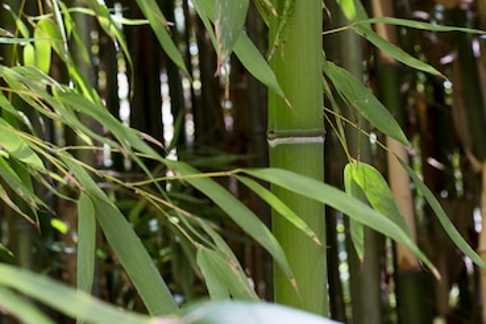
Need to know how long the bamboo node at [295, 137] is before moving on. I need it in centimeters. -> 4.3 centimeters
